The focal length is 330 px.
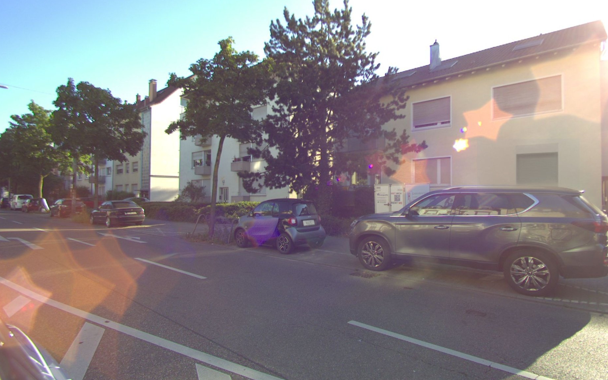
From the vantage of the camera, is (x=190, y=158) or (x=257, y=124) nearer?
(x=257, y=124)

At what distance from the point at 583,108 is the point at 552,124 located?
1129 millimetres

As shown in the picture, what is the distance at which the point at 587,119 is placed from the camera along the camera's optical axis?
13844 millimetres

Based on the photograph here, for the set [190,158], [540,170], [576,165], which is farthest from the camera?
[190,158]

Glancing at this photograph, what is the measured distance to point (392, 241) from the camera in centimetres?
705

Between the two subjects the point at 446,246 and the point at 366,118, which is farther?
the point at 366,118

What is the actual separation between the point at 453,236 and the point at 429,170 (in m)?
12.8

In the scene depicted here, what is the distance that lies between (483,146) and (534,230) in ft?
40.3

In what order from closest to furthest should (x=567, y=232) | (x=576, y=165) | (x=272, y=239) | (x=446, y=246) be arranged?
1. (x=567, y=232)
2. (x=446, y=246)
3. (x=272, y=239)
4. (x=576, y=165)

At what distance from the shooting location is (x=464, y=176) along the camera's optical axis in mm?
16843

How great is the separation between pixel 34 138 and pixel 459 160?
1486 inches

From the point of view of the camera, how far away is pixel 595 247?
4.96m

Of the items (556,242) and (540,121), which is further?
(540,121)

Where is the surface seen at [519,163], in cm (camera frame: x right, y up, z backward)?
(999, 118, -1542)

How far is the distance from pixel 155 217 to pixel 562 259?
2253 centimetres

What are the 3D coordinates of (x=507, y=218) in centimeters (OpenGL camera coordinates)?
(347, -47, -569)

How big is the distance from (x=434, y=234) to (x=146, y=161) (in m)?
40.0

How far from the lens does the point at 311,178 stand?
15.7m

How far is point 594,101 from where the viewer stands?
13.7 metres

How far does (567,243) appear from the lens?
204 inches

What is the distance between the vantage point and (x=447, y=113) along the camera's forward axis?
17.6m

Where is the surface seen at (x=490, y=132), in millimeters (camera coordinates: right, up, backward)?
(9065, 2709, -16137)

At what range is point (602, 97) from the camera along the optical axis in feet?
44.5
